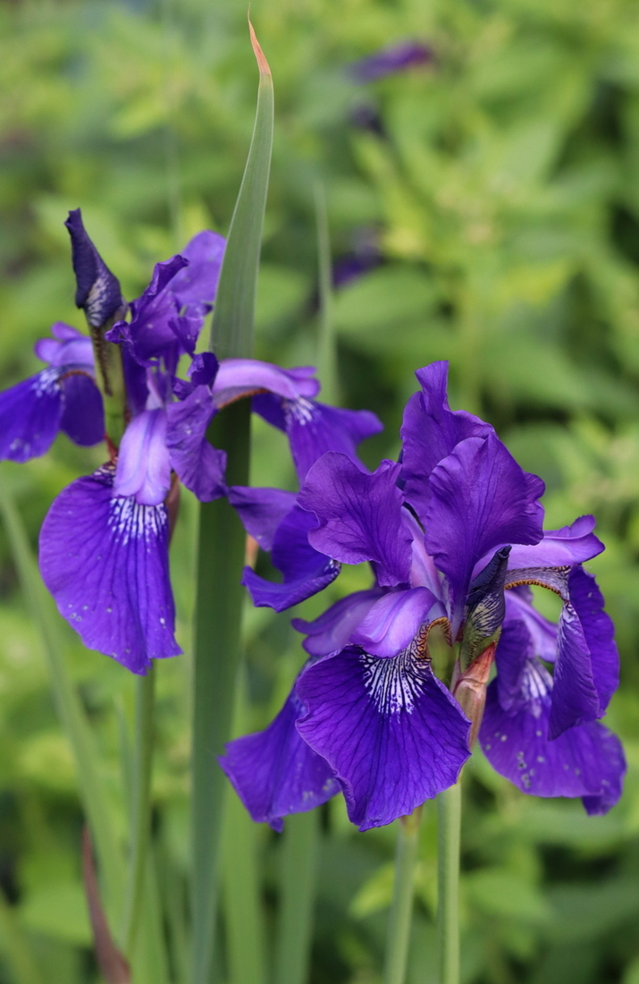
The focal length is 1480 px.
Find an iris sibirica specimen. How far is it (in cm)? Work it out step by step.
Pixel: (383, 630)
Edges: (403, 815), (446, 370)
Size in pixels = √((446 − 403)² + (815 − 370)²) = 447 px
Real size ≈ 8.6 cm
Distance = focal length × real size ÷ size in pixels = 1480 × 8.6 ÷ 447 = 28.5 cm
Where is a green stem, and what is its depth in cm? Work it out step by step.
Pixel: (138, 805)
Edges: (130, 954), (153, 665)
Size in pixels = √((153 − 130)² + (954 − 665)²) = 290 px
Real size ≈ 6.3 cm
Distance = focal length × real size ÷ size in pixels = 1480 × 6.3 ÷ 290 = 32.2 cm
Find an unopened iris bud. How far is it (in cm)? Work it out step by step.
Pixel: (91, 275)
Edges: (71, 210), (106, 322)
Size in pixels = √((106 − 71)² + (322 − 210)²) = 117 px
Real size ≈ 2.5 cm
Distance = focal length × real size ÷ size in pixels = 1480 × 2.5 ÷ 117 = 31.6 cm
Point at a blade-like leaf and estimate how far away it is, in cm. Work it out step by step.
Pixel: (246, 230)
Edges: (228, 357), (248, 21)
Size in pixels = √((248 − 228)² + (357 − 21)²) = 337 px
Real size ≈ 6.9 cm
Distance = focal length × real size ÷ size in pixels = 1480 × 6.9 ÷ 337 = 30.3 cm
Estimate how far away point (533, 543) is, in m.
0.280
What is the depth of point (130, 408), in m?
0.327
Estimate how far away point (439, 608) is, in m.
0.295
